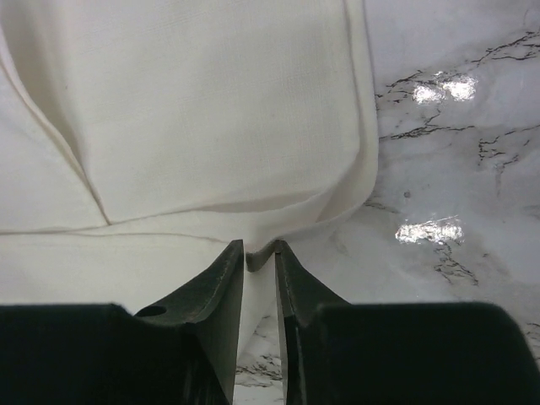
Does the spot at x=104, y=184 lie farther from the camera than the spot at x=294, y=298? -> yes
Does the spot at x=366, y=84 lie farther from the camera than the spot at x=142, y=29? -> no
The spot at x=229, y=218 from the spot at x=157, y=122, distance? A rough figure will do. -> About 0.07 m, straight-line.
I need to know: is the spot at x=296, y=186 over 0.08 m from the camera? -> yes
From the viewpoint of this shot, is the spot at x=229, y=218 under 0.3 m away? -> yes
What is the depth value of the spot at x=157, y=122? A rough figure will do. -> Around 0.18 m.
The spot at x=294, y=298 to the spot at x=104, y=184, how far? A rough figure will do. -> approx 0.17 m
